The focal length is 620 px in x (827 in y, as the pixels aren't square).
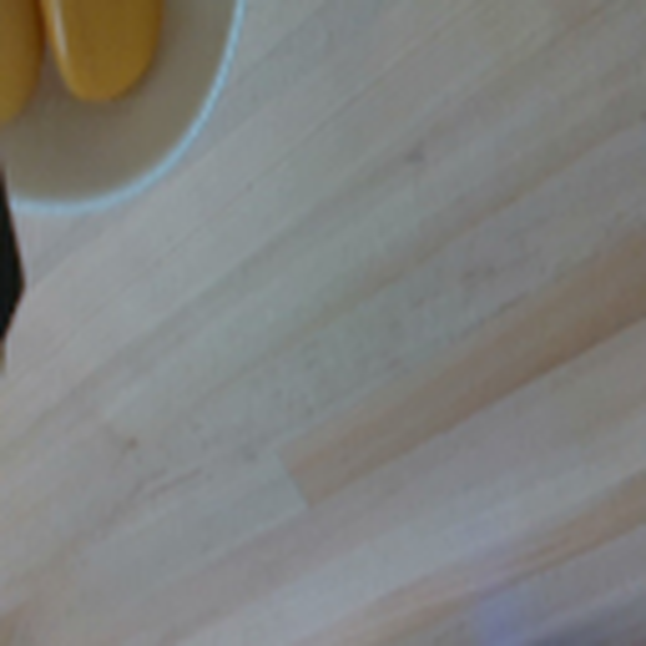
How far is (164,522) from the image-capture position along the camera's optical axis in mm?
307

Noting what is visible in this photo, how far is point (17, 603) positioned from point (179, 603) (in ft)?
0.28

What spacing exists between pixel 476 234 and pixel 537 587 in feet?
0.59

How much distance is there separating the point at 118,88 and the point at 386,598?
9.89 inches

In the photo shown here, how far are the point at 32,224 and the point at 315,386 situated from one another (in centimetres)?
12.0

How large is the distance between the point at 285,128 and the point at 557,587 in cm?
24.8

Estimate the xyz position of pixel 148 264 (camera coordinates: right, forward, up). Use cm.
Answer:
(-6.7, 23.9, 1.6)

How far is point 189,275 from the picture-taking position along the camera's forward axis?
0.24 metres

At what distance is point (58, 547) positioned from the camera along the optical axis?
0.31 meters

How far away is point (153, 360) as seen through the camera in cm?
26.0

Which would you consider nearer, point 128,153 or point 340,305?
point 128,153

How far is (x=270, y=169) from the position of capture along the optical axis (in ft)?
0.73

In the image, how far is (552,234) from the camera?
0.24m

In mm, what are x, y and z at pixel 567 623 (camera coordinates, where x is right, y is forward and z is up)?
(139, 359, -129)

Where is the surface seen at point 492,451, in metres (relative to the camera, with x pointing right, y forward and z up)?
(0.079, 0.293, -0.046)

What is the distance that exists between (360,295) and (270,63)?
0.08 m

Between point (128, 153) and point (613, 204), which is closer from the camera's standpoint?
point (128, 153)

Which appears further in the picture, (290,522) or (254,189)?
(290,522)

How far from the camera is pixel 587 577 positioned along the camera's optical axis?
34.0 cm

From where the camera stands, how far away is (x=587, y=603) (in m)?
0.35

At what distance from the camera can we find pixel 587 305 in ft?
0.83
